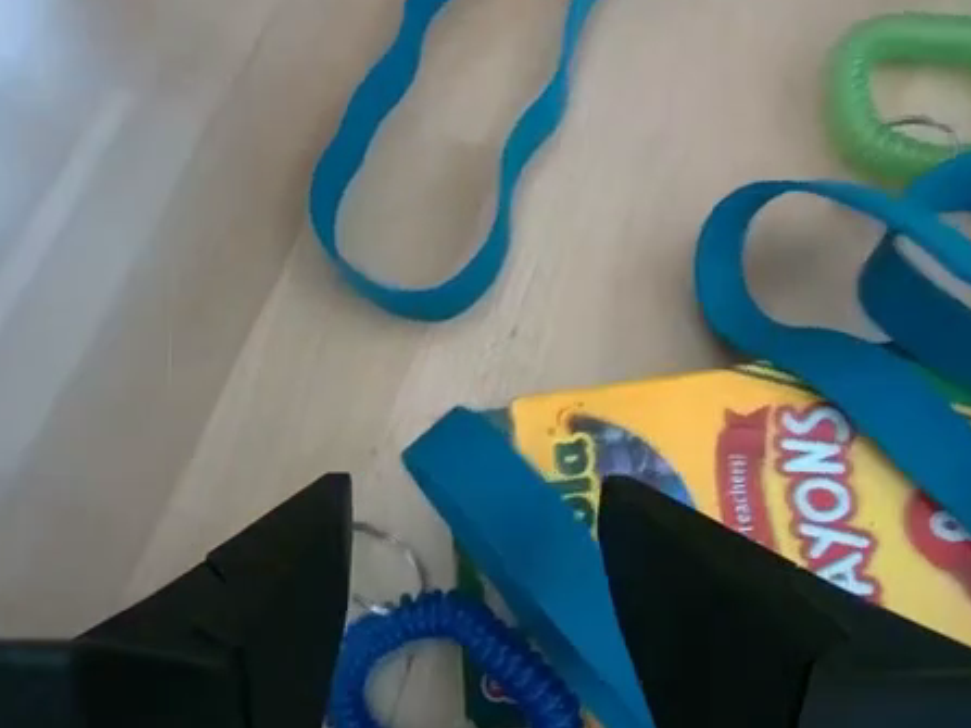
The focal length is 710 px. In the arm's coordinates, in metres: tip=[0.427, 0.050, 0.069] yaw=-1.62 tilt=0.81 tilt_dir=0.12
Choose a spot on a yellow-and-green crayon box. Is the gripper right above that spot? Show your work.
Yellow-and-green crayon box: at (748, 507)
Going straight down, the gripper lands at: (485, 544)
Offset right in the picture: about 0.052 m
Offset up in the picture: about 0.008 m
Picture right, in the arm's axes = (cos(yaw), sin(yaw)) = (cos(-1.62), sin(-1.62)) = (-0.049, -0.999)
Picture up, in the arm's axes = (-sin(yaw), cos(yaw)) = (0.999, -0.049)
Move = offset right * picture right + offset up * picture up = 0.052 * (-0.049, -0.999) + 0.008 * (0.999, -0.049) = (0.005, -0.052) m
New position = tip + move = (0.427, 0.050) + (0.005, -0.052) = (0.432, -0.002) m
Distance to move = sqrt(0.005^2 + (-0.052)^2) = 0.052 m
Lined up (within 0.02 m)? 0.052 >= 0.02, so no
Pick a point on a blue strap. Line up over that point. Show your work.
Blue strap: at (520, 540)
Going straight down, the gripper lands at: (485, 544)
Offset right in the picture: about 0.007 m
Offset up in the picture: about 0.000 m
Picture right, in the arm's axes = (cos(yaw), sin(yaw)) = (cos(-1.62), sin(-1.62)) = (-0.049, -0.999)
Picture up, in the arm's axes = (-sin(yaw), cos(yaw)) = (0.999, -0.049)
Move = offset right * picture right + offset up * picture up = 0.007 * (-0.049, -0.999) + 0.000 * (0.999, -0.049) = (0.000, -0.007) m
New position = tip + move = (0.427, 0.050) + (0.000, -0.007) = (0.427, 0.043) m
Distance to move = sqrt(0.000^2 + (-0.007)^2) = 0.007 m
Lined up to begin with (within 0.02 m)? 0.007 < 0.02, so yes
